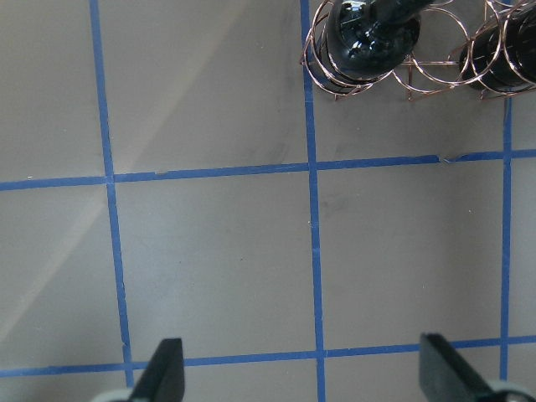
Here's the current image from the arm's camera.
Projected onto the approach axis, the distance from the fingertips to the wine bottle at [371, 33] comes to 13.5 cm.
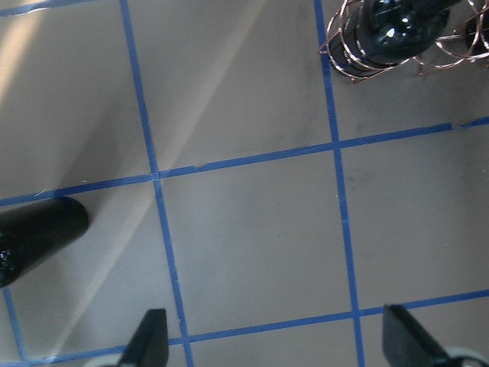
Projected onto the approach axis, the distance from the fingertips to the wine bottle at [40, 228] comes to 21.9 cm.
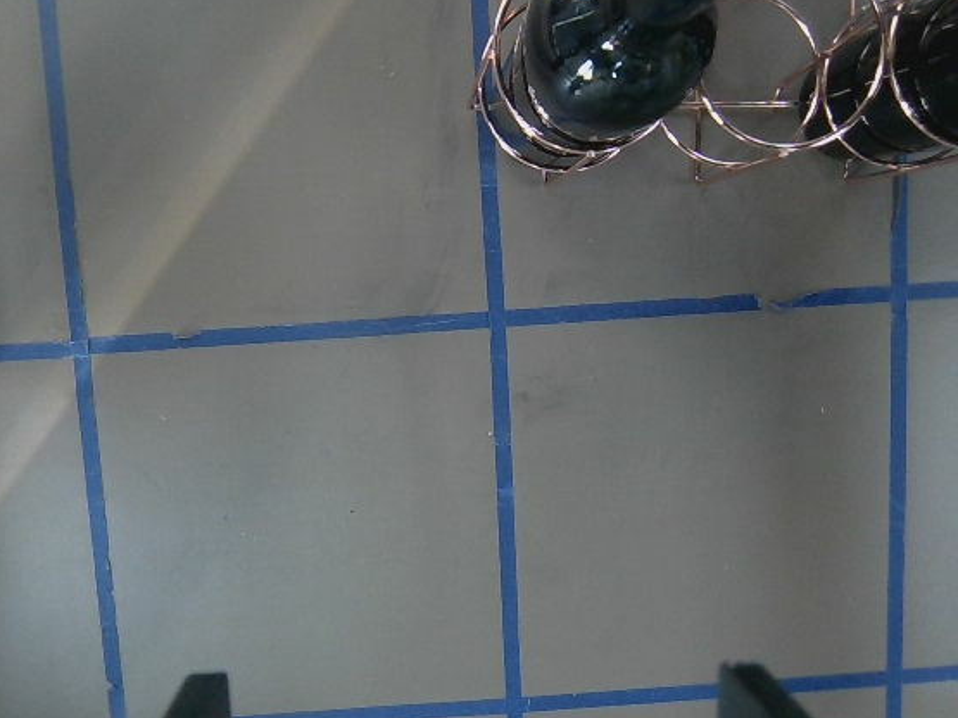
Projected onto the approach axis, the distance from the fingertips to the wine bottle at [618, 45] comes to 13.4 cm.
